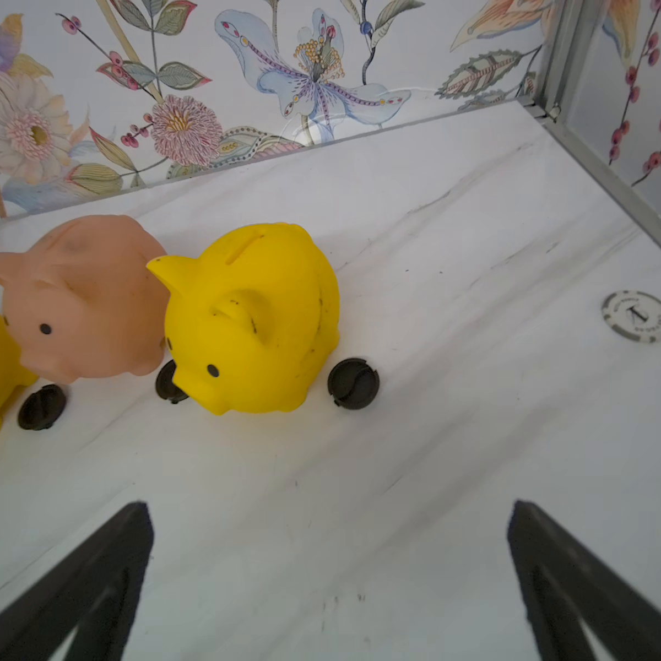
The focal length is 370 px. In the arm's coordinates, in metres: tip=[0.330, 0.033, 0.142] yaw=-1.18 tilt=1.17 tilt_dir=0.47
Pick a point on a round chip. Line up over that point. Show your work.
Round chip: pixel (638, 316)
Going straight down, the gripper lands at: (372, 592)
Gap right in the picture ≈ 0.196 m
Gap up in the picture ≈ 0.145 m
Picture right, in the arm's axes = (cos(yaw), sin(yaw)) = (cos(-1.18), sin(-1.18)) = (0.381, -0.925)
Picture up, in the arm's axes = (-sin(yaw), cos(yaw)) = (0.925, 0.381)
Move = gap right · picture right + gap up · picture up = 0.196 · (0.381, -0.925) + 0.145 · (0.925, 0.381) = (0.209, -0.126) m
New position = tip + move = (0.330, 0.033) + (0.209, -0.126) = (0.539, -0.093) m
Length of the move = √(0.209² + (-0.126)²) = 0.244 m
Lined up to begin with (within 0.02 m)? 0.244 ≥ 0.02, so no
